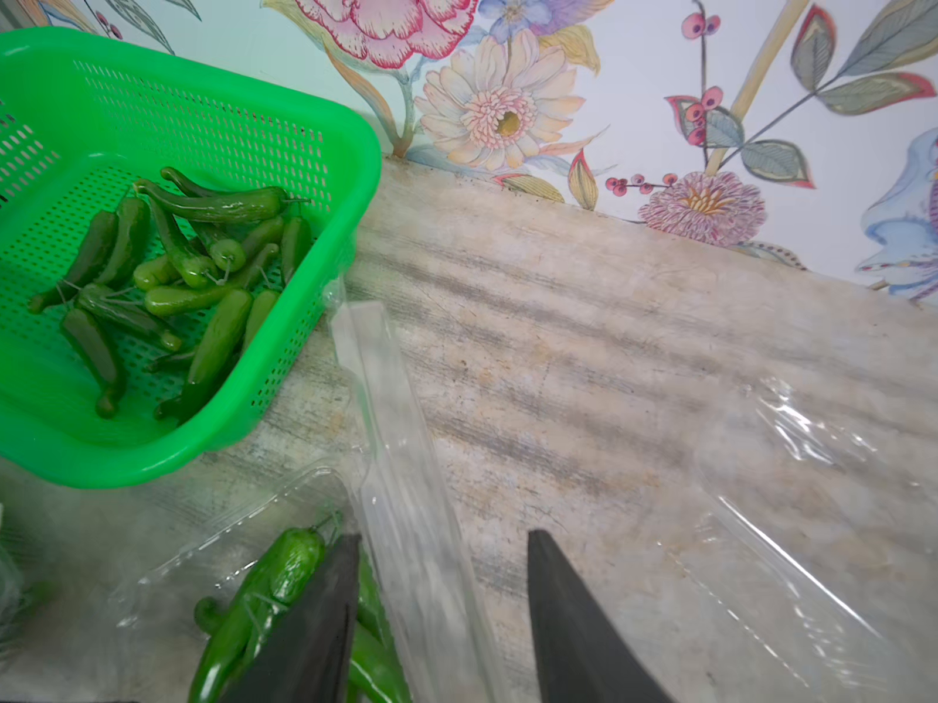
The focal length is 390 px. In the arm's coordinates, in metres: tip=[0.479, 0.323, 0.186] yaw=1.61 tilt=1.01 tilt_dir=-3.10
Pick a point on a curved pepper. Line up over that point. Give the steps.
Curved pepper: pixel (98, 245)
Spot straight below the gripper: (443, 580)
Offset right in the picture ≈ -0.285 m
Offset up in the picture ≈ 0.215 m
Picture right, in the arm's axes = (cos(yaw), sin(yaw)) = (cos(1.61), sin(1.61)) = (-0.039, 0.999)
Picture up, in the arm's axes = (-sin(yaw), cos(yaw)) = (-0.999, -0.039)
Move = offset right × picture right + offset up × picture up = -0.285 × (-0.039, 0.999) + 0.215 × (-0.999, -0.039) = (-0.204, -0.293) m
Target = tip + move = (0.479, 0.323) + (-0.204, -0.293) = (0.275, 0.030) m
Length of the move = √((-0.204)² + (-0.293)²) = 0.357 m
Lined up before moving (within 0.02 m)? 0.357 ≥ 0.02, so no
